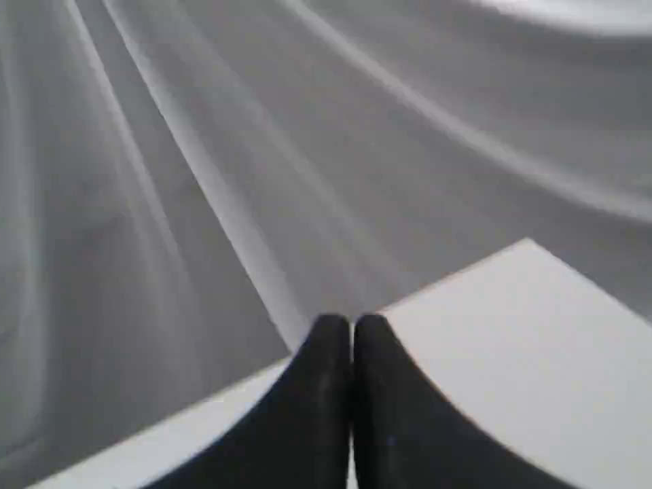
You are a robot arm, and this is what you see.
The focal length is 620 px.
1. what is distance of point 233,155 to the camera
Looks like 4.2 ft.
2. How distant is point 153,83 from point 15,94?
Roughly 0.8 ft in a straight line.
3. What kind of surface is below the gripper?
A plain white flat surface
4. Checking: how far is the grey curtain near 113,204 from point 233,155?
They're about 0.9 ft apart.
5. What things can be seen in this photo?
A draped grey cloth, a plain white surface and the dark fingers of a gripper are in view.
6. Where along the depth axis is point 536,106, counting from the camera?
4.6 ft or so.
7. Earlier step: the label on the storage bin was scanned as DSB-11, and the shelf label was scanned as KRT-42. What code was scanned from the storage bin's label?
The storage bin's label was scanned as DSB-11.
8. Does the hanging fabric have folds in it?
Yes, the fabric has several visible folds.
